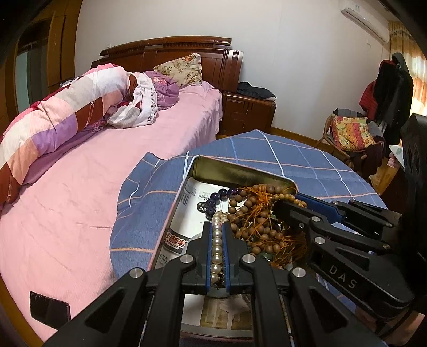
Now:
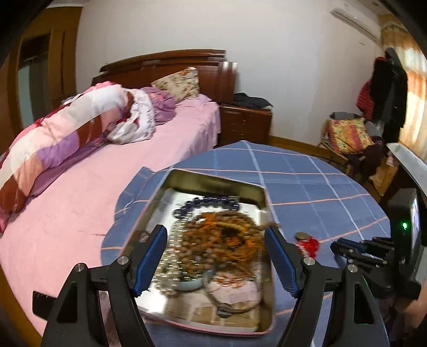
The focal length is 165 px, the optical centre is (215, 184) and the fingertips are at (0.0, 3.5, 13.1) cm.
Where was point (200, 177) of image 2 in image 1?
[225, 166]
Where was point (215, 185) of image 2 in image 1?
[240, 175]
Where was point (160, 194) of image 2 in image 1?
[184, 184]
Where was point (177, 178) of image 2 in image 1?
[199, 167]
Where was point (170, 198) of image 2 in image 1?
[193, 188]
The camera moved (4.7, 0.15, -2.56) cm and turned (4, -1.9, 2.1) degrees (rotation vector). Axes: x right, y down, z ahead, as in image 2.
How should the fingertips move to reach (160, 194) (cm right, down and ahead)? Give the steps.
Same point in image 1: (184, 184)
Lens distortion: small
With the camera's turn undone = (184, 184) rotated by (-4, 1.9, -2.1) degrees = (190, 197)
Disparity in x = 190 - 160 = 30 px
Pixels from centre = 190 - 215 = -25 px
Depth = (focal length · move right - pixels from centre · move ahead) / disparity = (165 · 4.7 - (-25) · (-2.56)) / 30 = (775.5 - 64) / 30 = 711.5 / 30 = 23.7 cm
Right of the camera ≈ -8.1 cm
Down from the camera ≈ 1.5 cm
From the fingertips = (right, down, depth) - fingertips = (-8.1, 1.5, 23.7) - (0.0, 3.5, 13.1) = (-8.1, -2.0, 10.6) cm
Would the fingertips close on that exact spot? no
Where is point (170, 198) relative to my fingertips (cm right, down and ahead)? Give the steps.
Same point in image 1: (193, 188)
Lens distortion: small
With the camera's turn undone = (193, 188) rotated by (-4, 1.9, -2.1) degrees = (199, 200)
Disparity in x = 199 - 170 = 29 px
Pixels from centre = 199 - 215 = -16 px
Depth = (focal length · move right - pixels from centre · move ahead) / disparity = (165 · 4.7 - (-16) · (-2.56)) / 29 = (775.5 - 40.96) / 29 = 734.54 / 29 = 25.3 cm
Right of the camera = (x - centre x) · depth / focal length = (170 - 215) · 25.3 / 165 = -6.9 cm
Down from the camera = (y - centre y) · depth / focal length = (198 - 184) · 25.3 / 165 = 2.1 cm
From the fingertips = (right, down, depth) - fingertips = (-6.9, 2.1, 25.3) - (0.0, 3.5, 13.1) = (-6.9, -1.4, 12.2) cm
Would the fingertips close on that exact spot? no
